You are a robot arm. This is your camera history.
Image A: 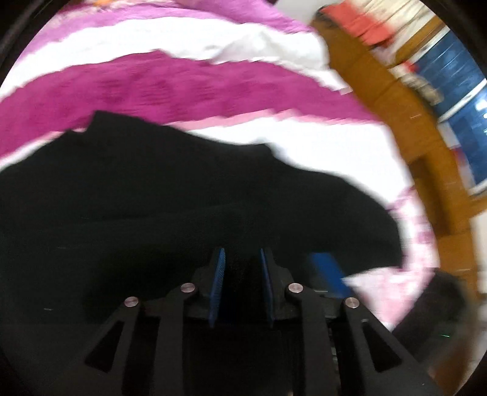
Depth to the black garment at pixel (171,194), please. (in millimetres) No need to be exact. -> Looks like 125 mm.
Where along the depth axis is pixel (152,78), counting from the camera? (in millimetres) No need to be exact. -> Around 162 mm.
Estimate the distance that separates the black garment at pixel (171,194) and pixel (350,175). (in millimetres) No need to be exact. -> Estimated: 235 mm.
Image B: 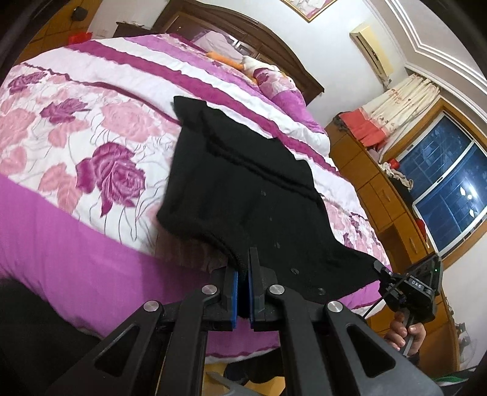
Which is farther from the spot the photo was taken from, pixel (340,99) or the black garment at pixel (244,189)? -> Pixel (340,99) is the more distant one.
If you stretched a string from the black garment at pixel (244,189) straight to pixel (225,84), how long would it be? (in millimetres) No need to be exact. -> Approximately 657 mm.
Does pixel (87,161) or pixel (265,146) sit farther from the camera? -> Pixel (265,146) is deeper.
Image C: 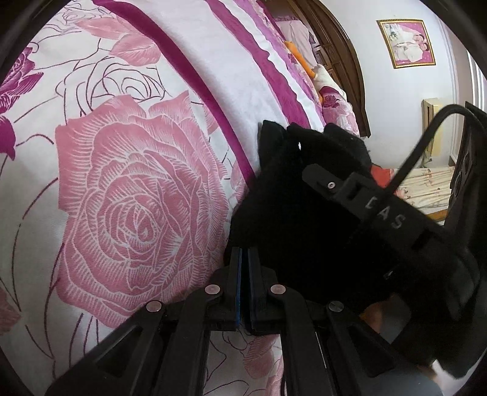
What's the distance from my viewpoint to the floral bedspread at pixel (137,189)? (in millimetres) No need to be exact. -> Roughly 70 mm from the viewpoint.
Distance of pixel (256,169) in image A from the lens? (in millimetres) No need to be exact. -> Looks like 160 mm.
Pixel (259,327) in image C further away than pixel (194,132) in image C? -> Nope
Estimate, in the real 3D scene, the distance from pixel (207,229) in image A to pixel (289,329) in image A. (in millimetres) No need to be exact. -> About 84 mm apart.
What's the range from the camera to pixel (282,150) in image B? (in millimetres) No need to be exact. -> About 533 mm from the camera.
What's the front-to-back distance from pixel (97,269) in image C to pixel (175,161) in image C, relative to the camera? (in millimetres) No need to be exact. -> Just about 43 mm.
